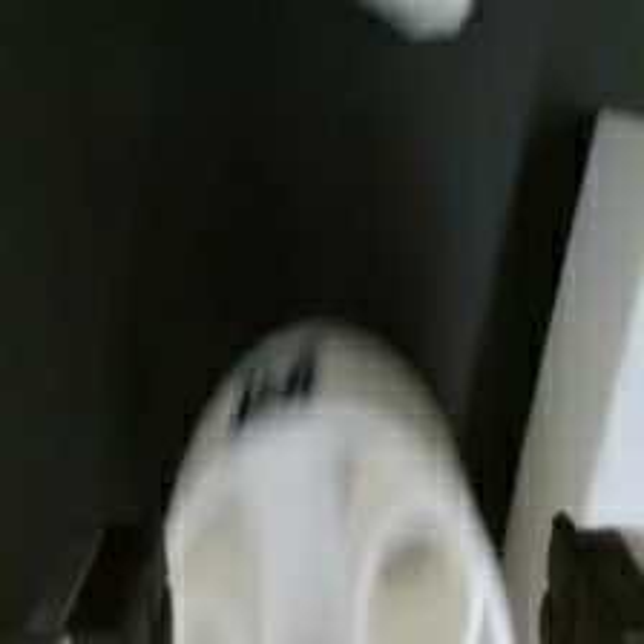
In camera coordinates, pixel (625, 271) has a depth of 10.7 cm.
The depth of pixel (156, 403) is 13.6 cm.
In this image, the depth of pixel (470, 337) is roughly 13.5 cm.
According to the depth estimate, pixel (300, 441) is 12.7 cm from the camera.
